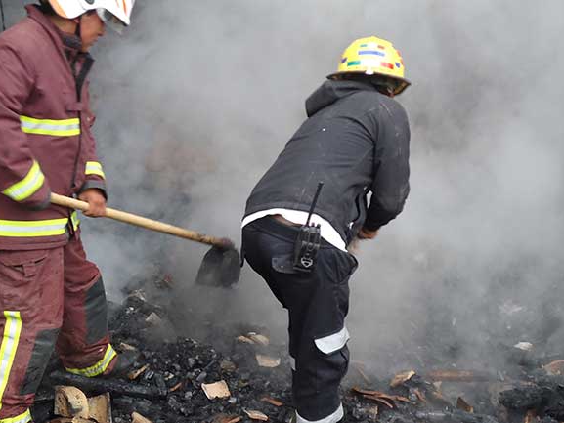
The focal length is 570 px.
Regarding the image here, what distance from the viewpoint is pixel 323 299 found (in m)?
2.87

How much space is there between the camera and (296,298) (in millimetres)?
2907

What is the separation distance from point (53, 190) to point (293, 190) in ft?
3.95

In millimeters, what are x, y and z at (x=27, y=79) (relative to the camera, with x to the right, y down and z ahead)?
(-1124, -584, 2472)

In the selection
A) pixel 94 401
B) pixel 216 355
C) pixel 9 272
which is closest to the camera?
pixel 9 272

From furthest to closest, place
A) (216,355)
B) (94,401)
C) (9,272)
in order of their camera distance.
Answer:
(216,355) > (94,401) > (9,272)

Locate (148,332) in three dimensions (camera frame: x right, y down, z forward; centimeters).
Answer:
(-97, 87, 406)

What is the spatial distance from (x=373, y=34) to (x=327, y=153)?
11.8 feet

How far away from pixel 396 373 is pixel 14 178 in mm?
2901

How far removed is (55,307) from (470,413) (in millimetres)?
2595

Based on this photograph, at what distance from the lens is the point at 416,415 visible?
3.61 meters

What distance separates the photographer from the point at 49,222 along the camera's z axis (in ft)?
9.03

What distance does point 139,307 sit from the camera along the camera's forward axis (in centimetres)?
439

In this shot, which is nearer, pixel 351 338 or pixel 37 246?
pixel 37 246

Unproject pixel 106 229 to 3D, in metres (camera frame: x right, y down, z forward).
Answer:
(-1.67, 0.17, 5.32)

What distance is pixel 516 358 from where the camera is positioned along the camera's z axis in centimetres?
439

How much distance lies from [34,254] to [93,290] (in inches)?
23.6

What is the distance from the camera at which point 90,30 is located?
2758 mm

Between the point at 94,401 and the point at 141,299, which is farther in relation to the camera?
the point at 141,299

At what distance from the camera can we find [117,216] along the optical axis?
305cm

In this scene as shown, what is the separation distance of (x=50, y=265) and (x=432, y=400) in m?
2.59

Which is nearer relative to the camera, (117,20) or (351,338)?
(117,20)

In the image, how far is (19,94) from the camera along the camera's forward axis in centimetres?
243
